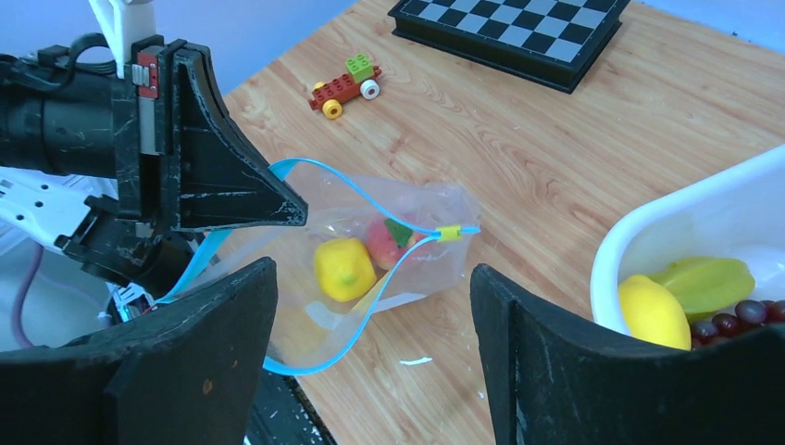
is the yellow lemon @ (344, 273) thinner than 30 mm across
no
I'd like the distance from the camera to the yellow lemon @ (344, 273). Report lengths in millimeters. No need to be exact. Leave out the unit.
395
